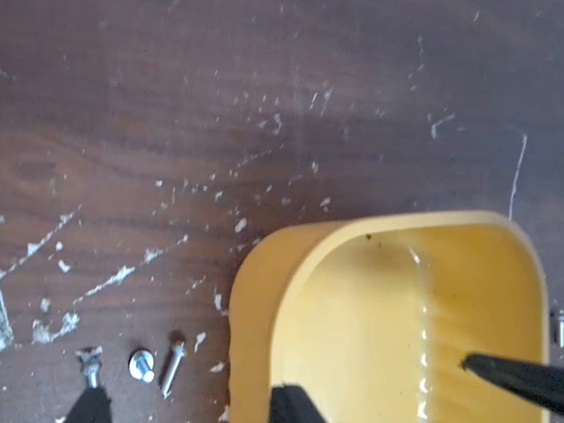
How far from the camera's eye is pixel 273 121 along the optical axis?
24.2 cm

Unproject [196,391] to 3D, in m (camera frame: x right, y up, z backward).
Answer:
(-0.046, -0.086, -0.230)

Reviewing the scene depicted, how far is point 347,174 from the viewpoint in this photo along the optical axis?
272 millimetres

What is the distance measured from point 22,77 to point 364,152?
0.196 metres

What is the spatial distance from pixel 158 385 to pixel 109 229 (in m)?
0.078

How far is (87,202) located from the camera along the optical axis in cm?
19.0

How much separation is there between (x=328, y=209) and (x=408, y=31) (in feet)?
0.396

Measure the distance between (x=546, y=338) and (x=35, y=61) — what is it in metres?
0.284

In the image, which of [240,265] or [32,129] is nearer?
[32,129]

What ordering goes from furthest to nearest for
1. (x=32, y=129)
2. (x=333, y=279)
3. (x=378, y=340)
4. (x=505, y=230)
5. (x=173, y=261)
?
(x=378, y=340), (x=333, y=279), (x=505, y=230), (x=173, y=261), (x=32, y=129)

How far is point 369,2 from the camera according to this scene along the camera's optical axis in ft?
0.892

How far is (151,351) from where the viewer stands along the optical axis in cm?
21.5

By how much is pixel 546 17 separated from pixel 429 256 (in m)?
0.202

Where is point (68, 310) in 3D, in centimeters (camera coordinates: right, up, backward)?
(-9.9, -4.3, -19.0)

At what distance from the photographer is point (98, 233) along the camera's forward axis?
0.638 feet

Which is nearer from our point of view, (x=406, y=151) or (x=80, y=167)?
(x=80, y=167)

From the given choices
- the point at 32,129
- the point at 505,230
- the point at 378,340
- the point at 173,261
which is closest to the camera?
the point at 32,129

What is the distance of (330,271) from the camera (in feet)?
0.882

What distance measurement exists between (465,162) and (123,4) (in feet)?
0.801

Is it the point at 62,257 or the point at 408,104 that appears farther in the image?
the point at 408,104

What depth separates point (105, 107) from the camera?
191 millimetres

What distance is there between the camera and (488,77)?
33.3cm

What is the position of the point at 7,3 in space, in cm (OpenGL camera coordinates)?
(-11.9, 8.5, -16.2)
